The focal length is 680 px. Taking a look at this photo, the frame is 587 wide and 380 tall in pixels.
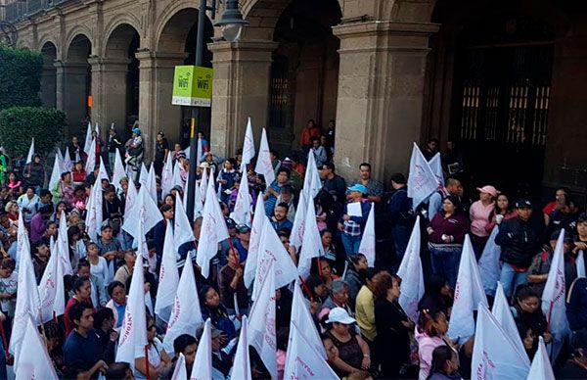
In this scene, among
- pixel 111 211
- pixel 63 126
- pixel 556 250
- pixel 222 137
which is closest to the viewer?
pixel 556 250

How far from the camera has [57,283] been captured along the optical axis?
682 centimetres

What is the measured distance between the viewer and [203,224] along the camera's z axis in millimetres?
8117

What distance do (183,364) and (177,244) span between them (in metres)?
4.21

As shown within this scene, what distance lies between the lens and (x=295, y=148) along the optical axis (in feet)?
68.2

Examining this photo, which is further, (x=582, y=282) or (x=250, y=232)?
(x=250, y=232)

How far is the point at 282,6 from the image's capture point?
1411cm

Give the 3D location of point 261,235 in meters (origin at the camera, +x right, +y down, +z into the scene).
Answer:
(-0.34, 0.48, 7.18)

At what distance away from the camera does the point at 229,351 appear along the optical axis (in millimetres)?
5891

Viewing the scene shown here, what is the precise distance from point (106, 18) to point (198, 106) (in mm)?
14151

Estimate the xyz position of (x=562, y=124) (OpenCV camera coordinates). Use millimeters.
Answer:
(5101, -1236, 12922)

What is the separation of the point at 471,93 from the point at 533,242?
8509mm

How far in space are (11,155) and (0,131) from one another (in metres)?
0.79

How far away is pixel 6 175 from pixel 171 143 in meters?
4.49

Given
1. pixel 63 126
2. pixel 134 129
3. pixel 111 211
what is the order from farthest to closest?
pixel 63 126 > pixel 134 129 > pixel 111 211

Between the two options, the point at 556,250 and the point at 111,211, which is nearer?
the point at 556,250

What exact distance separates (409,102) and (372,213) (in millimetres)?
3432

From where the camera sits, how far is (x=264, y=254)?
705 cm

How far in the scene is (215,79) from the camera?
15.3m

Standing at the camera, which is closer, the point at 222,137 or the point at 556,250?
the point at 556,250

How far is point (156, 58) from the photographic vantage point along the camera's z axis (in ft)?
60.8

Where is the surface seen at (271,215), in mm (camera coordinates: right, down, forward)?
(-319, 375, 9844)

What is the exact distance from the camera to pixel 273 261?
659cm
